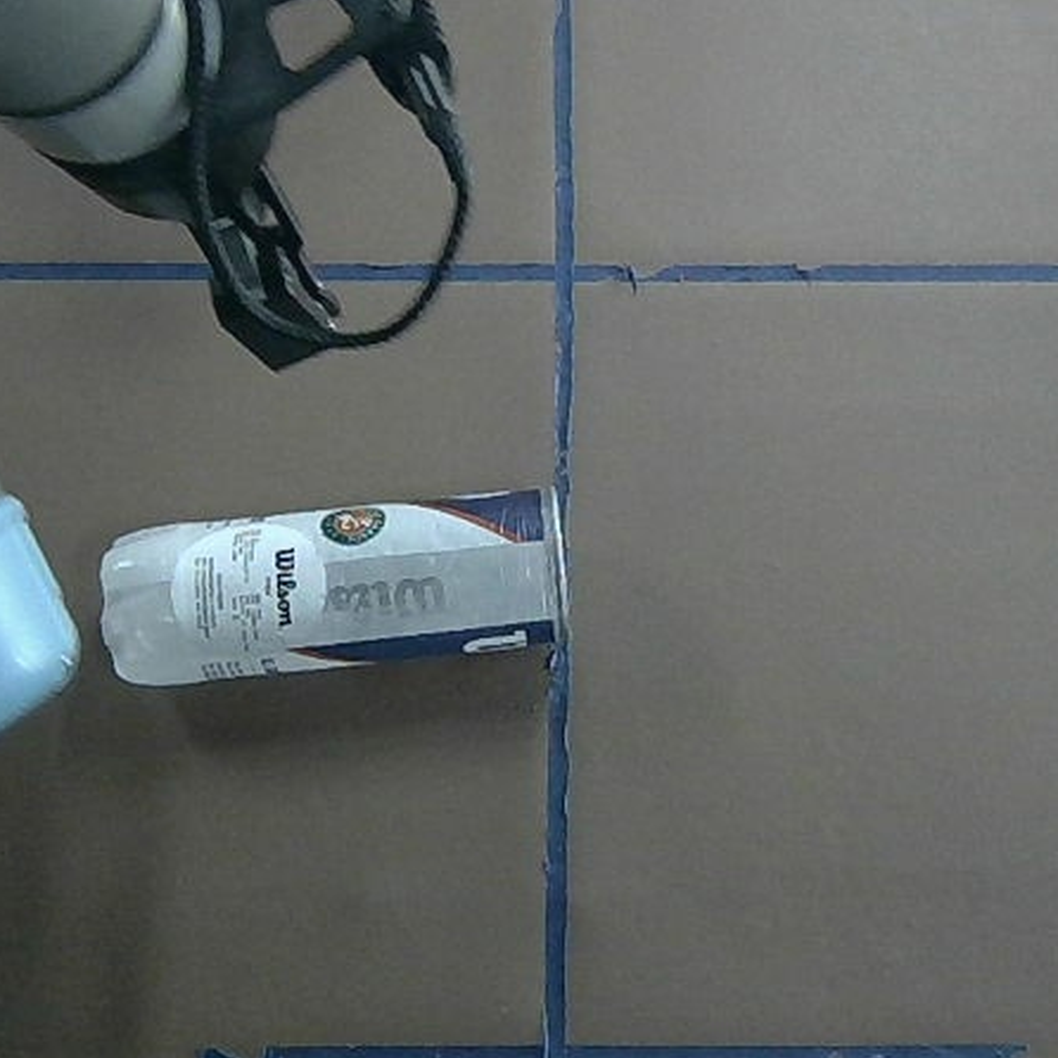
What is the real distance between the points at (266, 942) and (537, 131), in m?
0.46
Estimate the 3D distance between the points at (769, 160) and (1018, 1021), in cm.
46.6
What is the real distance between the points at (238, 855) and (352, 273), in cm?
31.1
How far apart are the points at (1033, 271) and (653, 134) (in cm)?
22.3
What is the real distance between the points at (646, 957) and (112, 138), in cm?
45.9
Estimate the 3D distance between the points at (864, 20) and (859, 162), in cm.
9.2
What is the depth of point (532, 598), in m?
0.77
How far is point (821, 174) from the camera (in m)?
0.93
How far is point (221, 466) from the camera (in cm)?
85.5
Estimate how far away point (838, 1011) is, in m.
0.76
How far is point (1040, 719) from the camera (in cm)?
81.6
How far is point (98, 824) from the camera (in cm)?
79.1
